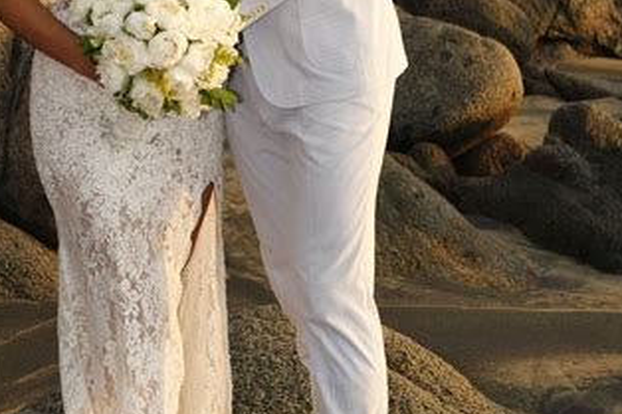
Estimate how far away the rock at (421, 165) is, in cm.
1032.0
